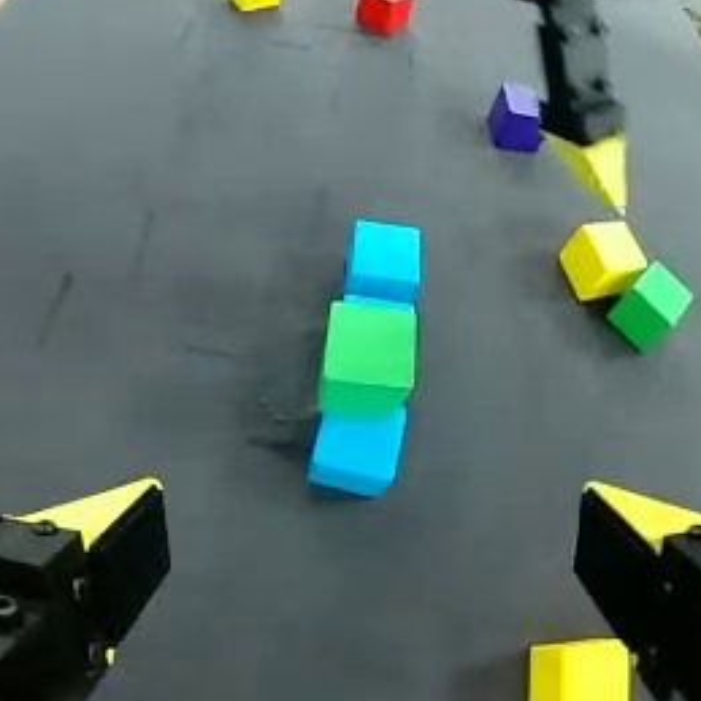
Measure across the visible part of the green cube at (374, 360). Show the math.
True span ≈ 3.0 cm
Opposite edges: (326, 356), (415, 365)
Span in the image = √((415 - 326)² + (365 - 356)²) = 89 px
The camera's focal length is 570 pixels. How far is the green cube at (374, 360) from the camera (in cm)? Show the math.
Depth = focal length × true span / span in the image = 570 × 3.0 / 89 = 19.2 cm
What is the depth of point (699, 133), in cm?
41.4
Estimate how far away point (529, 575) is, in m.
0.211
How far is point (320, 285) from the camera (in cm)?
27.1
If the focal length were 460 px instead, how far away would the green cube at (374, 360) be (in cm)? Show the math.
Depth = focal length × true span / span in the image = 460 × 3.0 / 89 = 15.5 cm
